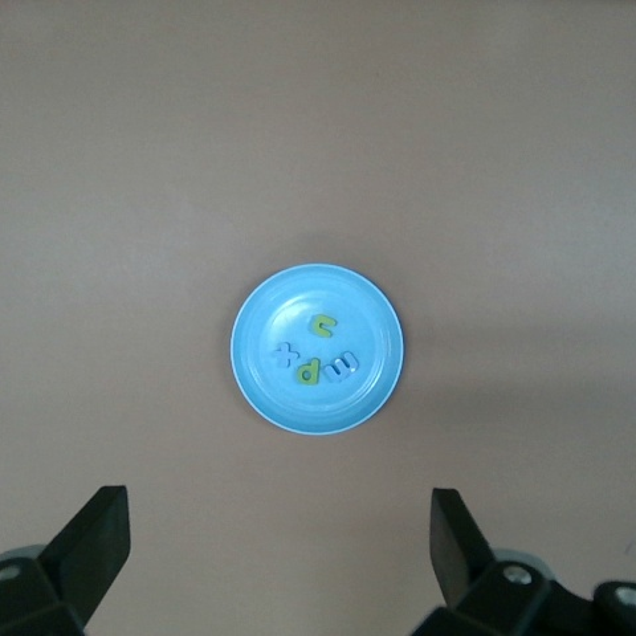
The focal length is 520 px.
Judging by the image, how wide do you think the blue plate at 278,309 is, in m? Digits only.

0.20

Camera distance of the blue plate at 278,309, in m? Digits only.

0.61

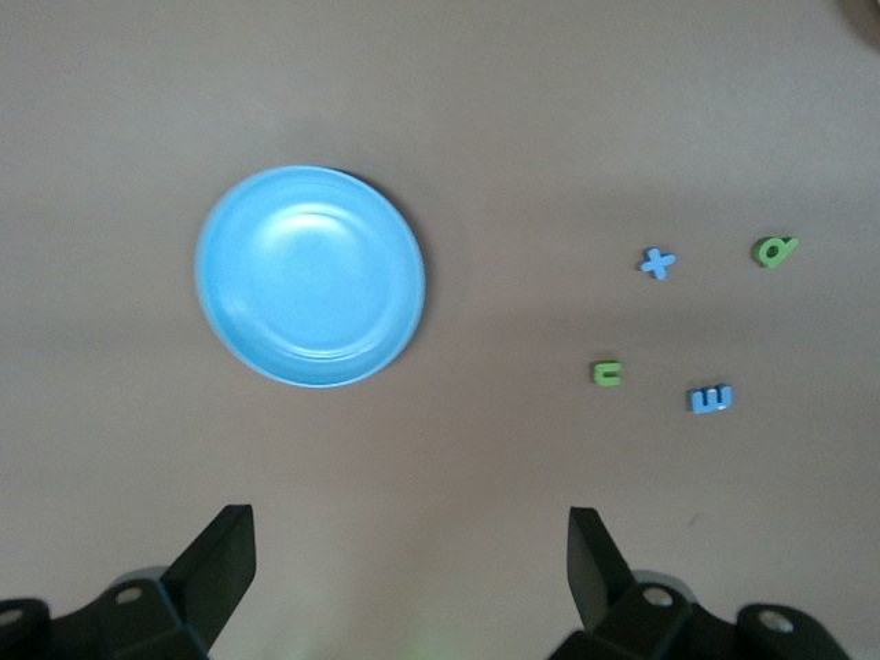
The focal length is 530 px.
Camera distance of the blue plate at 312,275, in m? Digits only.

0.49

